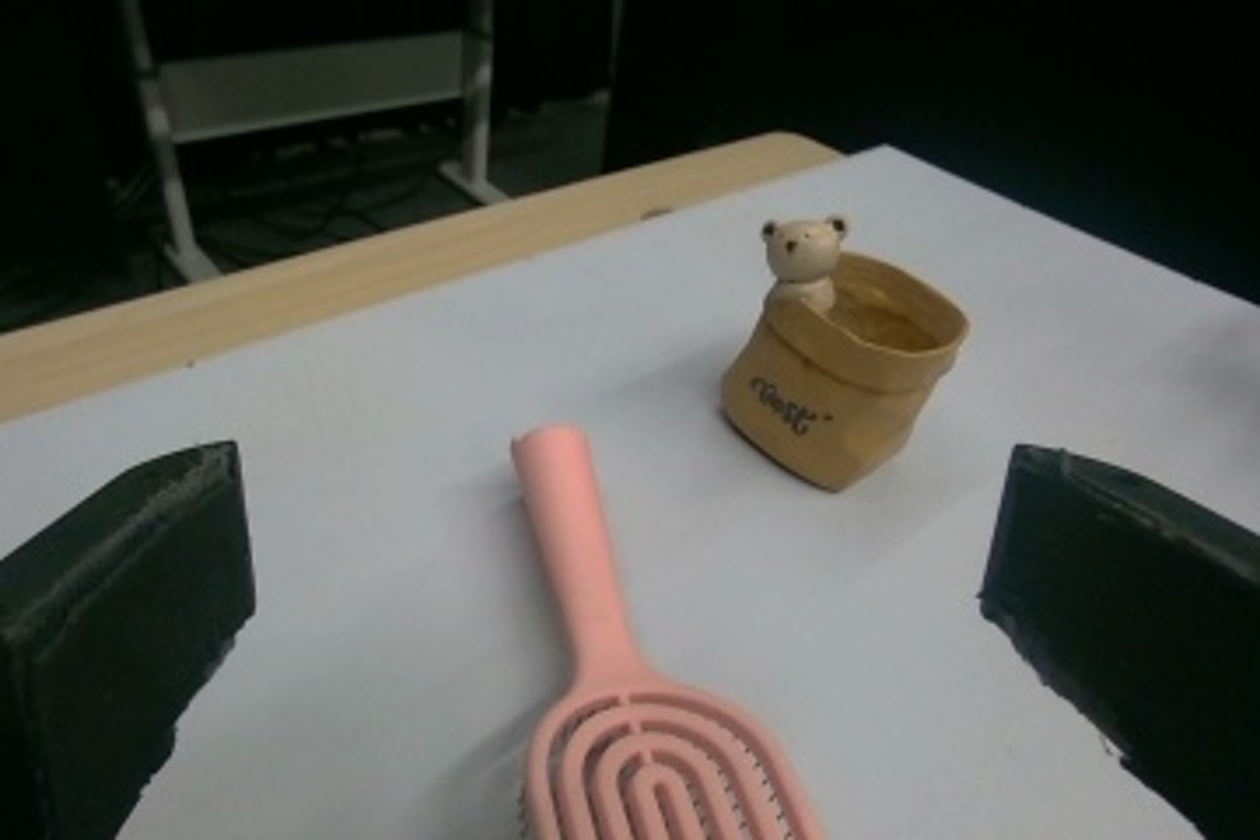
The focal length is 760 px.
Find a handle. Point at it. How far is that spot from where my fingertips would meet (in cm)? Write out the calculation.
Where the fingertips would meet: pixel (614, 470), depth: about 11.4 cm
Handle: pixel (551, 449), depth: about 28.5 cm
Forward = object depth - fingertip depth = 28.5 - 11.4 = 17.1 cm
Right of the fingertips: about -0.9 cm
Down from the fingertips: about 0.4 cm
Distance = sqrt(forward^2 + right^2 + down^2) = sqrt(17.1^2 + (-0.9)^2 + 0.4^2) = 17.1 cm
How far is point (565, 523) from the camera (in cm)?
26.8
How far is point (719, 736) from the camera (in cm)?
21.2
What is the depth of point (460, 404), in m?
0.353
